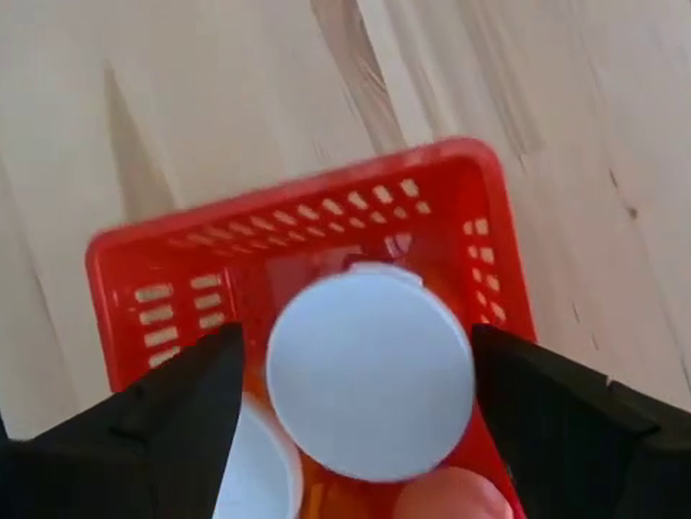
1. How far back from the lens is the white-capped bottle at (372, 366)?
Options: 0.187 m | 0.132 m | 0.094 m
0.094 m
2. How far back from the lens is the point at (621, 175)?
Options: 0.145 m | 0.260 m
0.145 m
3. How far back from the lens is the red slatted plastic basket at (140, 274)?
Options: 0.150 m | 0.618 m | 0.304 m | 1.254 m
0.150 m
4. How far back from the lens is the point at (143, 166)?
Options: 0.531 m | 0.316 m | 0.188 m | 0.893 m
0.188 m
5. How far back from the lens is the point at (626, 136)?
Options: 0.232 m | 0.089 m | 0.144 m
0.144 m
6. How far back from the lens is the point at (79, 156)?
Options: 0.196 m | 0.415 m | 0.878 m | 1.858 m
0.196 m
